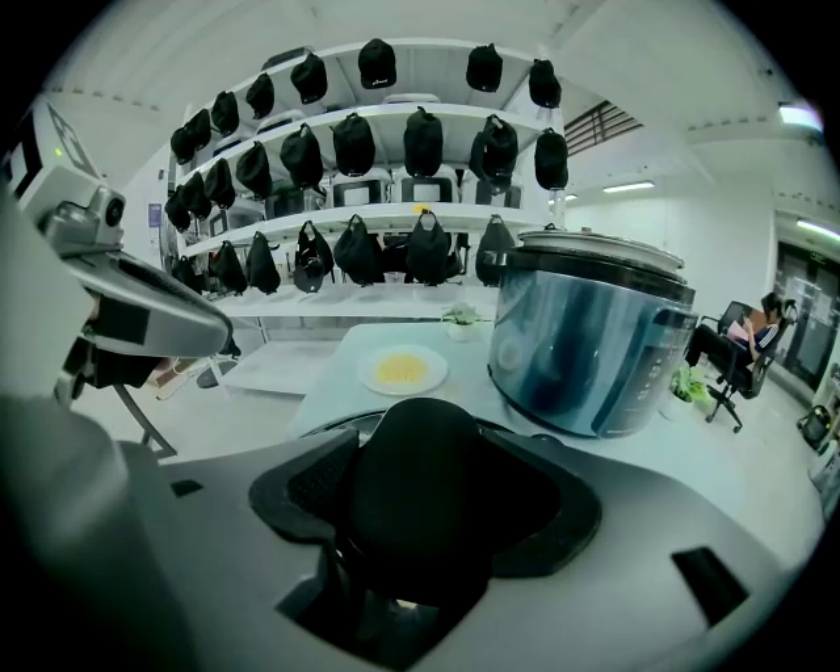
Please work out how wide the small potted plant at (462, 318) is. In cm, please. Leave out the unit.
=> 7.9
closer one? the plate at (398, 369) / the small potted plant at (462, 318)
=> plate
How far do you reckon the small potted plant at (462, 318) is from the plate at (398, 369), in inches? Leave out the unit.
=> 7.4
